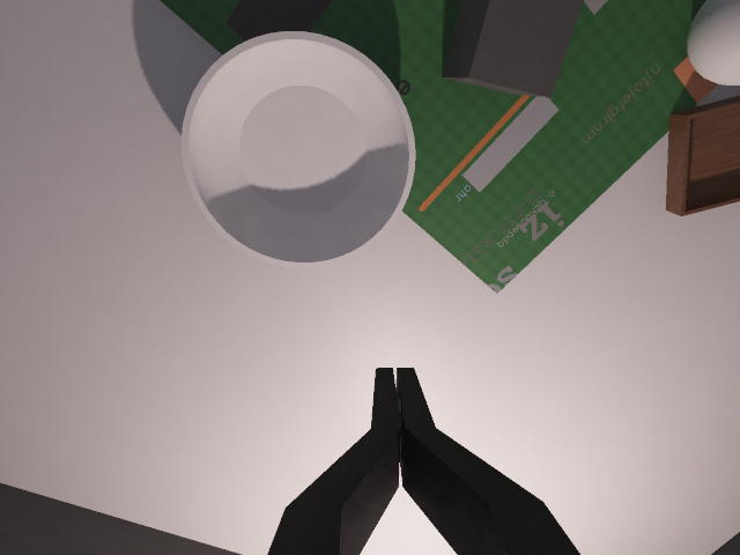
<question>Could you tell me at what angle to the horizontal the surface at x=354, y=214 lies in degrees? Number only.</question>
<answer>36</answer>
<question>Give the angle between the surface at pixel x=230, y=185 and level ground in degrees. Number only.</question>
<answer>36</answer>
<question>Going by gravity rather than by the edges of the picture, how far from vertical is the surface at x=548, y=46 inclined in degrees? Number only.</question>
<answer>90</answer>
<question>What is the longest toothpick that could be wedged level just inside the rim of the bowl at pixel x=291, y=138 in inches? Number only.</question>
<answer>5.6</answer>
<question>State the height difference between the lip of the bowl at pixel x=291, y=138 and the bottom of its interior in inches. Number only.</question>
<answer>1.3</answer>
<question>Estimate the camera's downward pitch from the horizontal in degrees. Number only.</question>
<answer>65</answer>
